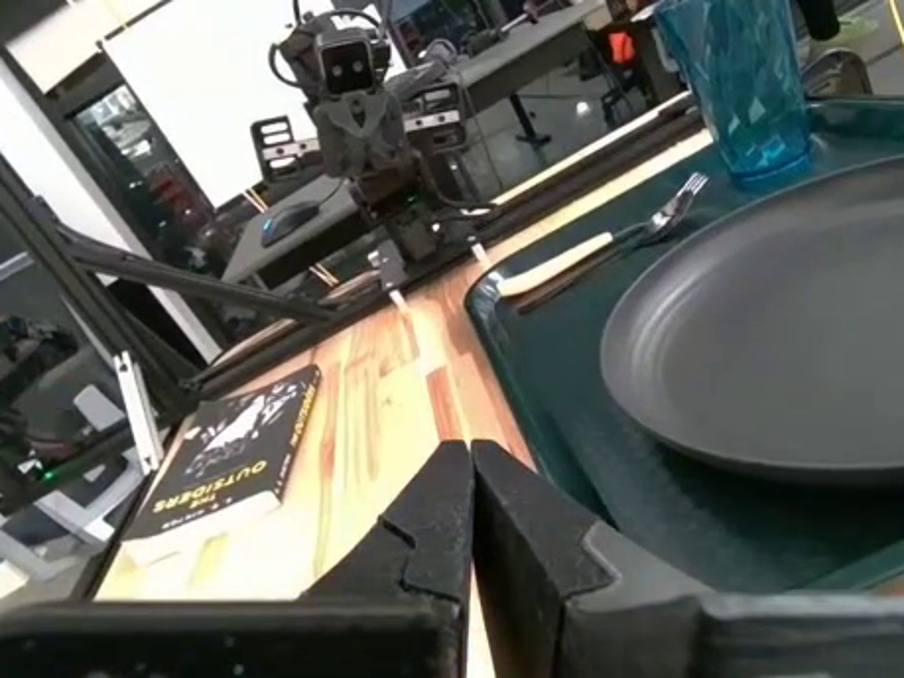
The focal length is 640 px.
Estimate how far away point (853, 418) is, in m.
0.278
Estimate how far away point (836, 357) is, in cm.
31.2
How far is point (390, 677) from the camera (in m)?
0.035
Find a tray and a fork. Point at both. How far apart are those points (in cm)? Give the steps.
Tray: pixel (759, 535), depth ~ 26.3 cm
Fork: pixel (652, 229), depth ~ 54.6 cm
Offset across the image ~ 19.3 cm
Depth offset = 54.6 - 26.3 = 28.3 cm
Total distance = sqrt(offset across the image**2 + depth offset**2) = sqrt(19.3**2 + 28.3**2) = 34.3 cm
